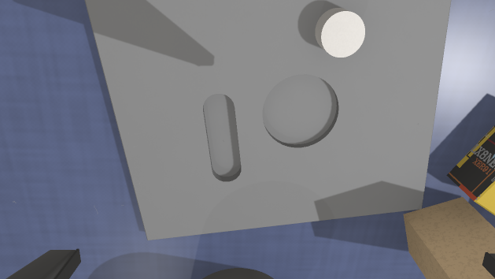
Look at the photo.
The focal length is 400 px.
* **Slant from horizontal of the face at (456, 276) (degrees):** 90
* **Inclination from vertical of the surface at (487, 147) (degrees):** 0
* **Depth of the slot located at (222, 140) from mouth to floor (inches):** 0.2
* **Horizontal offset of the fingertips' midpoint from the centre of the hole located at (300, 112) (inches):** 1.0
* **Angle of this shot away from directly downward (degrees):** 24
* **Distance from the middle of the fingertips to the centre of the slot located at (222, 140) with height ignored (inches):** 0.8
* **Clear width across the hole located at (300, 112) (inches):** 1.6
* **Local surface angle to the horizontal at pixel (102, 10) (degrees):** 0
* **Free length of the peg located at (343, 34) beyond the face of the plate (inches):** 0.5
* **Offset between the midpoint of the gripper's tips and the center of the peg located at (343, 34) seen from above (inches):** 2.2
